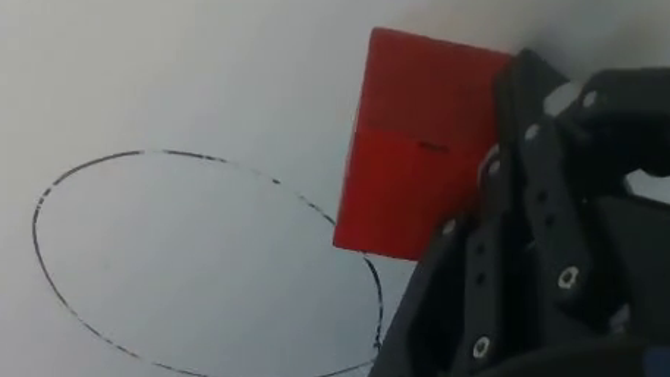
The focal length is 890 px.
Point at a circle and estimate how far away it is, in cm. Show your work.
Position in the image: (195, 269)
Opposite edges: (34, 238), (381, 296)
Size in pixels = √((381 − 34)² + (296 − 238)²) = 352 px
True size ≈ 13.8 cm
Depth = focal length × true size / size in pixels = 890 × 13.8 / 352 = 34.9 cm
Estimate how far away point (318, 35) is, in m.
0.278
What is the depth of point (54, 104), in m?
0.303
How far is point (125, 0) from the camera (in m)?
0.273
